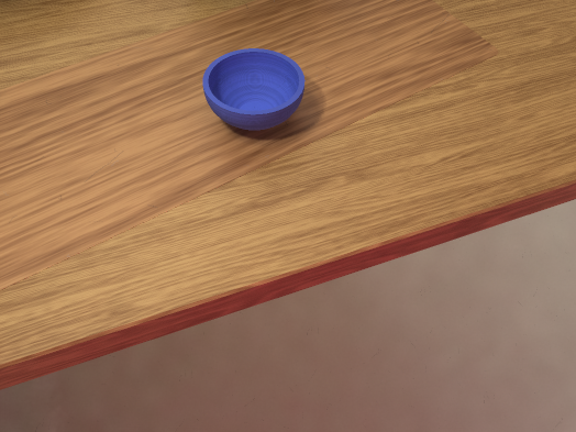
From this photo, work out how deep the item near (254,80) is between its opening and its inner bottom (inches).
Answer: 1.5
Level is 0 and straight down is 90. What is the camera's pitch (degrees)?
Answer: 51
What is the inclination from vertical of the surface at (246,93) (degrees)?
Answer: 54
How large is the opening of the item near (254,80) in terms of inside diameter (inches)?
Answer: 3.1
